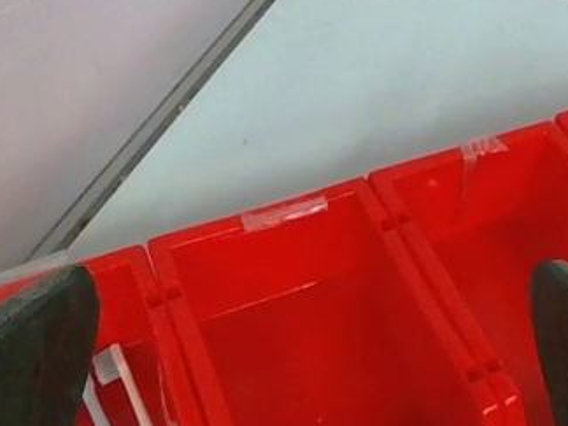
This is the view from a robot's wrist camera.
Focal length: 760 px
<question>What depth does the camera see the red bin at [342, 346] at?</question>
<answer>42.4 centimetres</answer>
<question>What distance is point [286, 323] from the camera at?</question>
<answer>43.4 centimetres</answer>
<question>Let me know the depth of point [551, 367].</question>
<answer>13.5 centimetres</answer>
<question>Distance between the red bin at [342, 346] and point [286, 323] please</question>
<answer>3.5 centimetres</answer>
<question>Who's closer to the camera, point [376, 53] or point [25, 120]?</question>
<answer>point [25, 120]</answer>
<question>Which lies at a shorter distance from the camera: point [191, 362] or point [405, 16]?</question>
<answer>point [191, 362]</answer>
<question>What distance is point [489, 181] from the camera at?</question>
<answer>43.7 centimetres</answer>
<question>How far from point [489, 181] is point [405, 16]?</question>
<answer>22.9 centimetres</answer>
